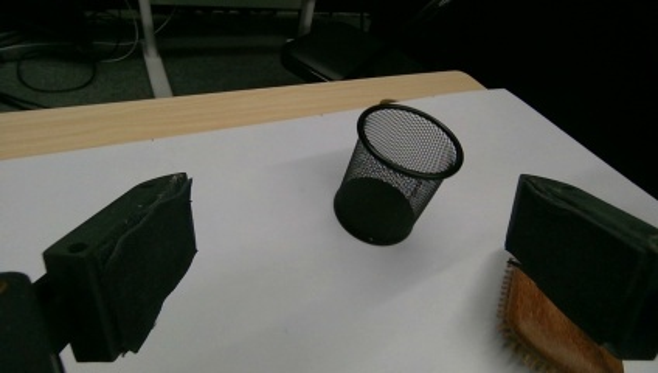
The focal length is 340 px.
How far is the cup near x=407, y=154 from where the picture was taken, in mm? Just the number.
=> 330
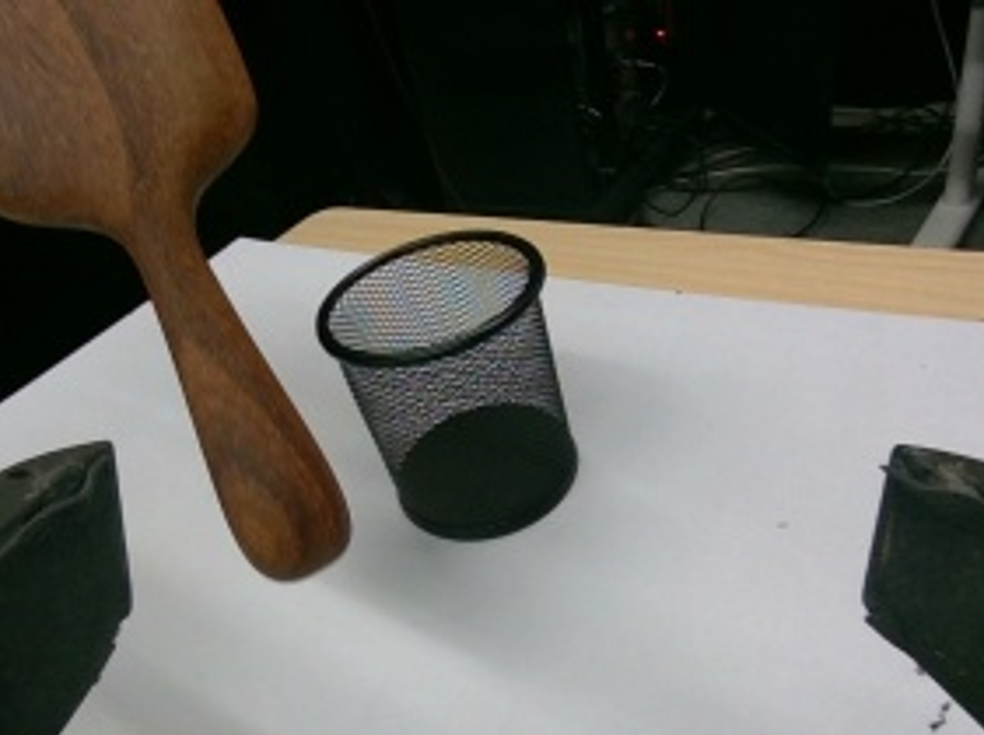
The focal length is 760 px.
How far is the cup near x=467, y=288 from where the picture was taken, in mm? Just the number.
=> 324
